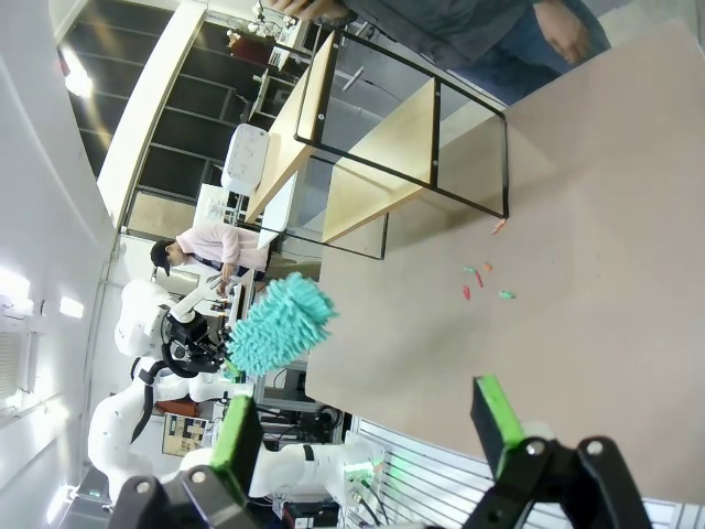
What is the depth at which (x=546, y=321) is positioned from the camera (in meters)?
0.492

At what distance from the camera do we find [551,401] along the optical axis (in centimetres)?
45.3

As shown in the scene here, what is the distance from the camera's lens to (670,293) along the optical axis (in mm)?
332

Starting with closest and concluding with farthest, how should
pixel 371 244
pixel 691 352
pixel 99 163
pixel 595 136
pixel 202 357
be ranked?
pixel 691 352 → pixel 595 136 → pixel 202 357 → pixel 371 244 → pixel 99 163

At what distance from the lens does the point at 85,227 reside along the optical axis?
355.6 cm

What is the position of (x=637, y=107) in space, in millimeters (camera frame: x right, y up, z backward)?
(375, 219, -394)

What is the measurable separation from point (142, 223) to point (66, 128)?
10.259 feet

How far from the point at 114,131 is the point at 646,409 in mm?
6239

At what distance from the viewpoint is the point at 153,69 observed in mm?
4967

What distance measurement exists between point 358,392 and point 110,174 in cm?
545.7

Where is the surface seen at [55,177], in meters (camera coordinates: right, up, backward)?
(-2.355, 0.753, -2.448)

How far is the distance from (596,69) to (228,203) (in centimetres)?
540.3

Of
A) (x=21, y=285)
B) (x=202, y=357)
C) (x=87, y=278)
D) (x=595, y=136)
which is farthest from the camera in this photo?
(x=87, y=278)

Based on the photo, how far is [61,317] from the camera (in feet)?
10.822

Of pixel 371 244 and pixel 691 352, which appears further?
pixel 371 244

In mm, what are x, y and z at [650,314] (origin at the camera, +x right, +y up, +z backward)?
(331, -46, -351)

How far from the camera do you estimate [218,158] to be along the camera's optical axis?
18.810 ft

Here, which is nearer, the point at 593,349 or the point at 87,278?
the point at 593,349

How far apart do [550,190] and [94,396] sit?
6191 millimetres

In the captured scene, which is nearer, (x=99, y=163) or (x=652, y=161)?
(x=652, y=161)

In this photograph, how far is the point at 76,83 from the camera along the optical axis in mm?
3507

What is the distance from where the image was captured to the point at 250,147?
2.385 ft

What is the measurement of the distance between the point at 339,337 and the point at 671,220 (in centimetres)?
86.5
